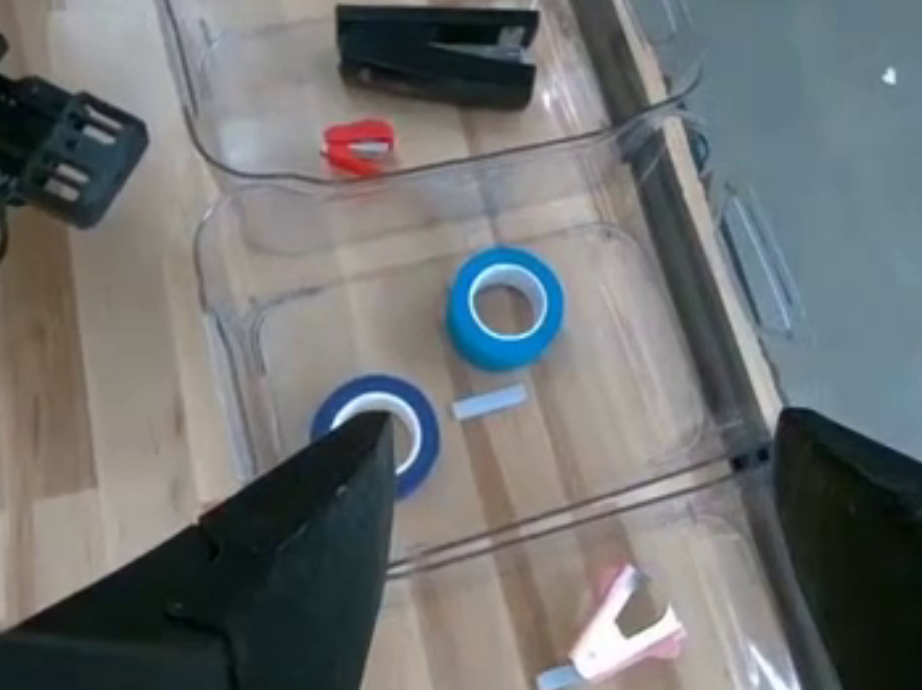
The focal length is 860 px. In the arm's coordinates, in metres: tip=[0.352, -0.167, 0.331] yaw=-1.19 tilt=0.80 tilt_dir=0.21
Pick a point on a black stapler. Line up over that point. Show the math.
Black stapler: pixel (426, 54)
Going straight down, the gripper lands at: (419, 617)
Gap right in the picture: about -0.013 m
Gap up in the picture: about 0.302 m
Picture right, in the arm's axes = (cos(yaw), sin(yaw)) = (cos(-1.19), sin(-1.19)) = (0.372, -0.928)
Picture up, in the arm's axes = (-sin(yaw), cos(yaw)) = (0.928, 0.372)
Move = gap right * picture right + gap up * picture up = -0.013 * (0.372, -0.928) + 0.302 * (0.928, 0.372) = (0.275, 0.124) m
Goal = tip + move = (0.352, -0.167) + (0.275, 0.124) = (0.627, -0.043) m
Distance to move = sqrt(0.275^2 + 0.124^2) = 0.302 m
Lined up before the move (within 0.02 m)? 0.302 >= 0.02, so no
